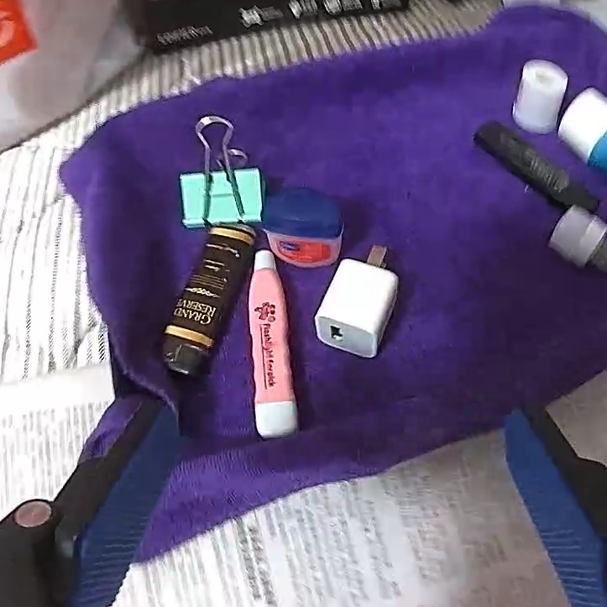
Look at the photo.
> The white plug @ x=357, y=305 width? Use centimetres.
My estimate is 2.7 centimetres.
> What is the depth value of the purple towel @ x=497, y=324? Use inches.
Approximately 8.9 inches.
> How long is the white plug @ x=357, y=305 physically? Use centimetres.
I'd say 4.8 centimetres.
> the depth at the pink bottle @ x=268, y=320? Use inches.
Roughly 8.6 inches from the viewpoint.
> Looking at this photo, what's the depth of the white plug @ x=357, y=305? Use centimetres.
About 20.4 centimetres from the camera.
